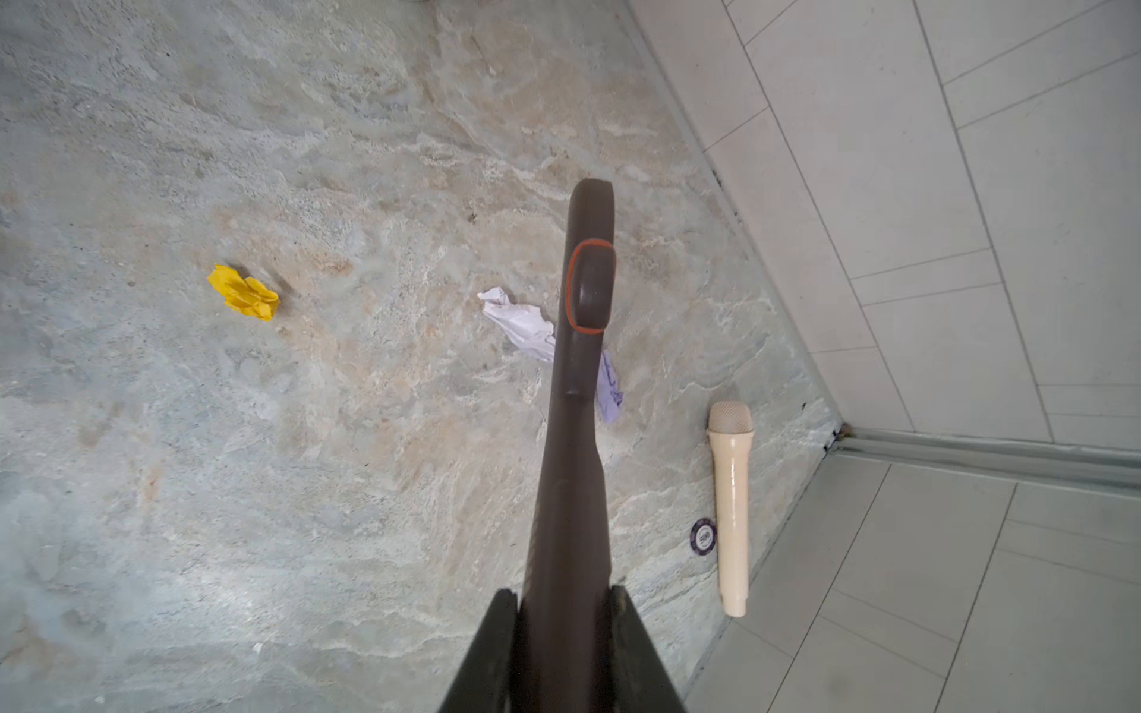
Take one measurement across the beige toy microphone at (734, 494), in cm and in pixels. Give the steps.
Physical span ≈ 23.5 cm
Edge pixels: (727, 401), (744, 614)
Apparent span = √((744 - 727)² + (614 - 401)²) = 214 px
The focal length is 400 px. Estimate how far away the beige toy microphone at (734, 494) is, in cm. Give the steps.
Distance = focal length × physical span / apparent span = 400 × 23.5 / 214 = 43.9 cm
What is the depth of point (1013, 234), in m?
0.358
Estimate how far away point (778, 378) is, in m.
0.534
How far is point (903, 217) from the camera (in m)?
0.407
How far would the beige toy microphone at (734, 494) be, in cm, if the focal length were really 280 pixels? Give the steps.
Distance = focal length × physical span / apparent span = 280 × 23.5 / 214 = 30.7 cm
